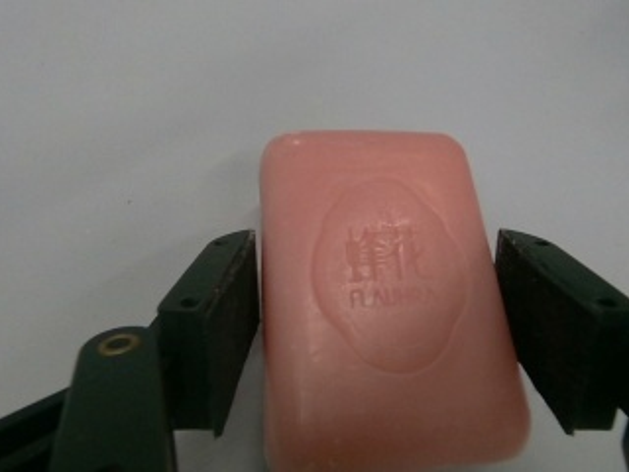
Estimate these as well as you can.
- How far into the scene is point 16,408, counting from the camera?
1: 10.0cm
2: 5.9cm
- 1
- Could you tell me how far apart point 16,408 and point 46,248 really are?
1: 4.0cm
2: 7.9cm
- 1
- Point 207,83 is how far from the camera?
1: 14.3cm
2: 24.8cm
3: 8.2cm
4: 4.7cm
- 1
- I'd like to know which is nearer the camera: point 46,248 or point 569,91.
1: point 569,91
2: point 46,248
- 2
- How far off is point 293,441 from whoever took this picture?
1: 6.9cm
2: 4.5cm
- 1
